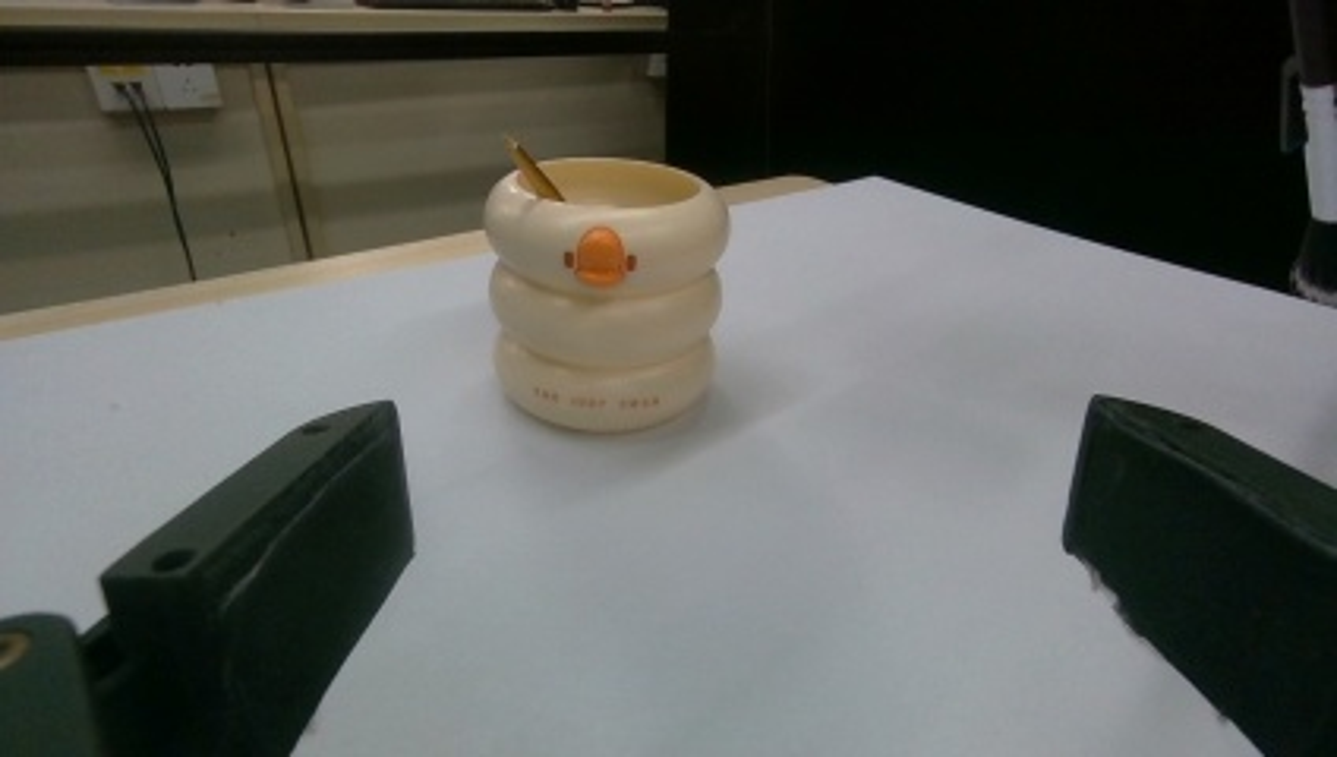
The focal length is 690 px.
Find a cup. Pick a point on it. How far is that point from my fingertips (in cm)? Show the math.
Where the fingertips would meet: at (728, 424), depth ≈ 11.4 cm
Cup: at (607, 291), depth ≈ 25.7 cm
Forward = object depth - fingertip depth = 25.7 - 11.4 = 14.3 cm
Right of the fingertips ≈ -3.3 cm
Down from the fingertips ≈ -4.0 cm
Total distance = √(forward² + right² + down²) = √(14.3² + (-3.3)² + (-4.0)²) = 15.2 cm
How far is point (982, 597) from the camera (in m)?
0.23
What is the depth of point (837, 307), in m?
0.43
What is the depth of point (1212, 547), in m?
0.06
